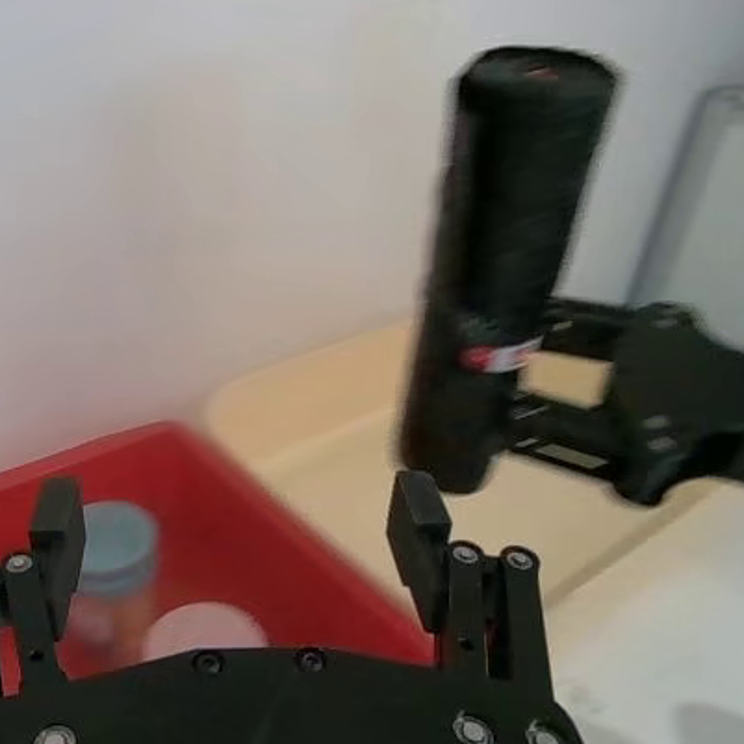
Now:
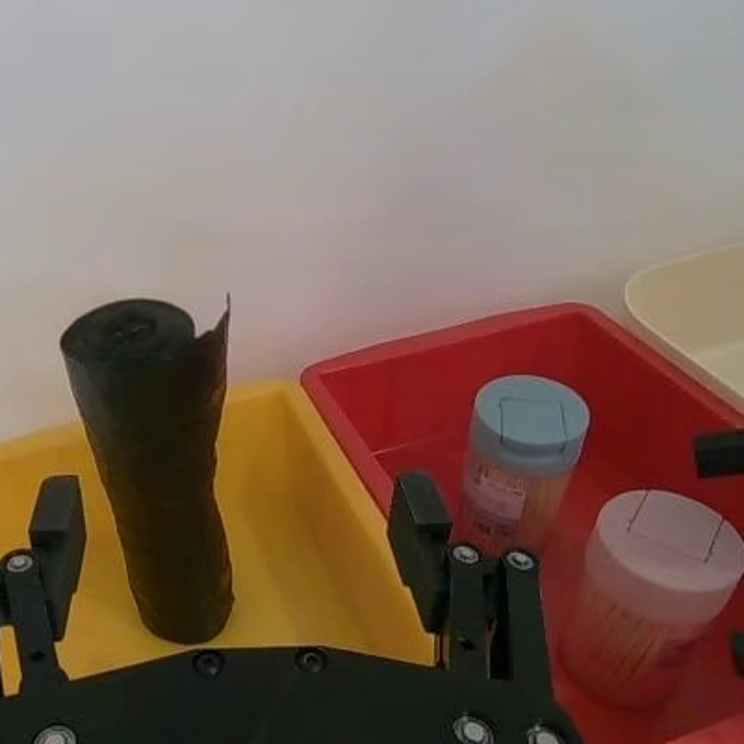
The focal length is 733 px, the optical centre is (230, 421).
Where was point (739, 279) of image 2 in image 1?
[287, 395]
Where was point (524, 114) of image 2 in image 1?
[71, 266]
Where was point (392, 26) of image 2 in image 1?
out of view
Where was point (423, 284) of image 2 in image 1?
[1, 422]
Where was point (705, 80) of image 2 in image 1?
[231, 236]
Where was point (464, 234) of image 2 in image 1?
[35, 373]
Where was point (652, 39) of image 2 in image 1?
[176, 204]
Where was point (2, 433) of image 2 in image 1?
out of view
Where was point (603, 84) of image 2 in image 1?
[141, 240]
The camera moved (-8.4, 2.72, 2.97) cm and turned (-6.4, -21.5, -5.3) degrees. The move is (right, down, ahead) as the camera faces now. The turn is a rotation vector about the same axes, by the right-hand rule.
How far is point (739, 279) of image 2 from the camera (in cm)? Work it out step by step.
In image 1: (287, 395)
Lens distortion: too large to triangulate
Depth by eye ≈ 48.2 cm
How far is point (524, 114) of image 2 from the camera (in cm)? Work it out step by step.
In image 1: (71, 266)
Lens distortion: small
With the camera's turn undone = (71, 266) rotated by (6.4, 21.5, 5.3) degrees = (368, 177)
Disparity in x = 368 − 524 = -156 px
Pixels from centre = 368 − 230 = 138 px
Depth = (focal length × move right − pixels from centre × move ahead) / disparity = (733 × (-8.4) − 138 × 2.97) / (-156) = (-6157.2 − 409.86) / (-156) = -6567.06 / (-156) = 42.1 cm
